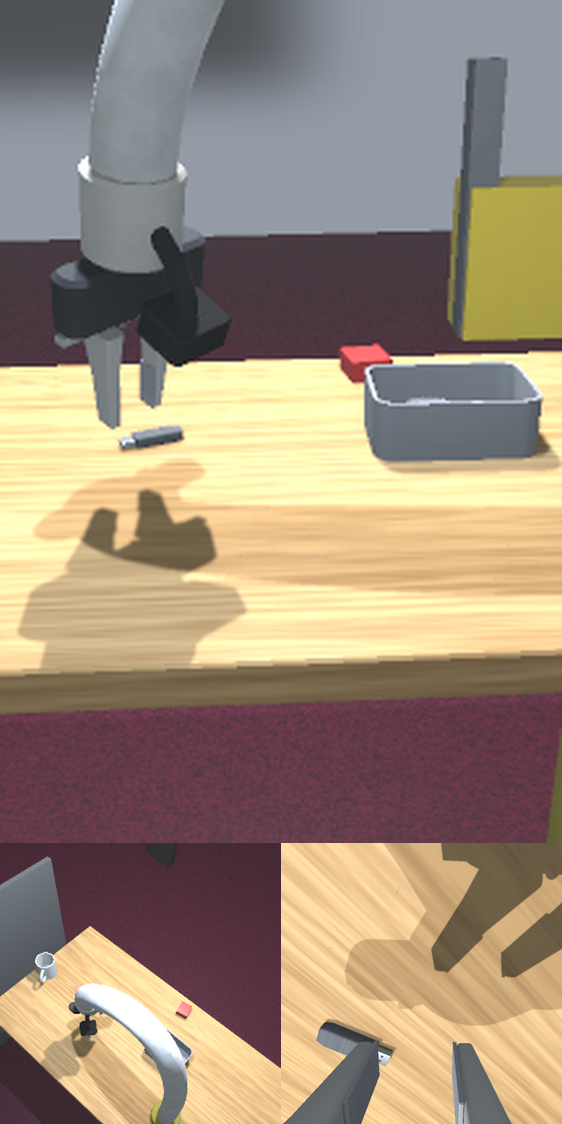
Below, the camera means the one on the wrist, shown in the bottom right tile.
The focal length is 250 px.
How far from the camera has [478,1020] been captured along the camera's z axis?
0.17 metres

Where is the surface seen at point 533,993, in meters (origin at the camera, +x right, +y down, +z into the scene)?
(0.068, 0.006, 0.149)

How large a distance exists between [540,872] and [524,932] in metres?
0.03

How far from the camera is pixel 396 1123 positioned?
9.43 inches

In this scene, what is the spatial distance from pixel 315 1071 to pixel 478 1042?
0.466ft

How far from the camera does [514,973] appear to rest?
14.5cm

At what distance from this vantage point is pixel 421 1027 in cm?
17.7

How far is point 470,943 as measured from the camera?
141mm

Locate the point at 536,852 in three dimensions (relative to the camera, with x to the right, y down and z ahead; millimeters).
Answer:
(54, -61, 114)

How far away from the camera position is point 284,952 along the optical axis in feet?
0.54

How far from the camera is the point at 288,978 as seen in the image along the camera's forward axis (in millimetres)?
175

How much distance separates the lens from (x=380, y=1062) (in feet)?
0.62

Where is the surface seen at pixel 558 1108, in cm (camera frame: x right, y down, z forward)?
(10.8, 9.9, 19.5)

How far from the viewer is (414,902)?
135mm
